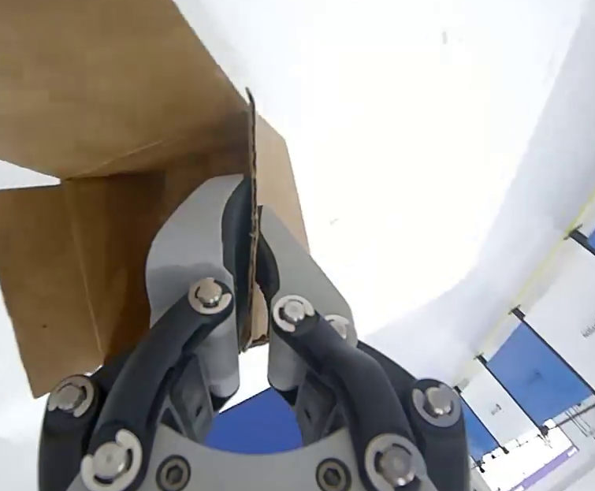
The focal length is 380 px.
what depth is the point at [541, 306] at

404.9cm

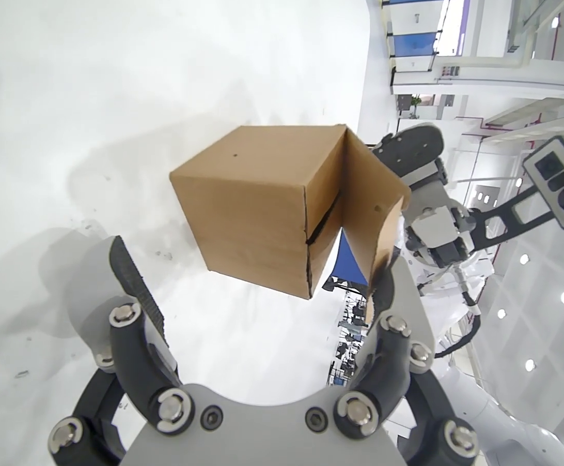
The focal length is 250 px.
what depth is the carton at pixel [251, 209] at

12.7cm

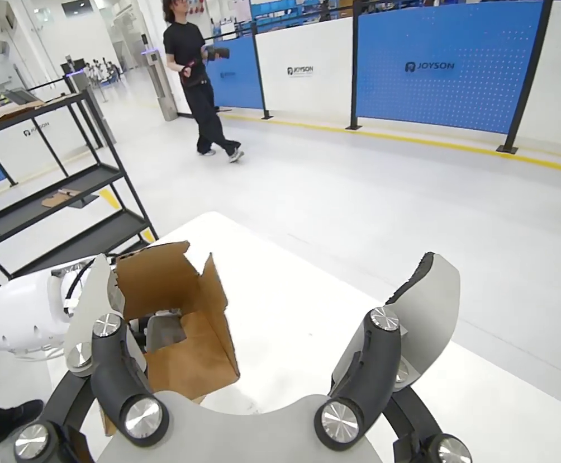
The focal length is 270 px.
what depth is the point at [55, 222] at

214.0cm

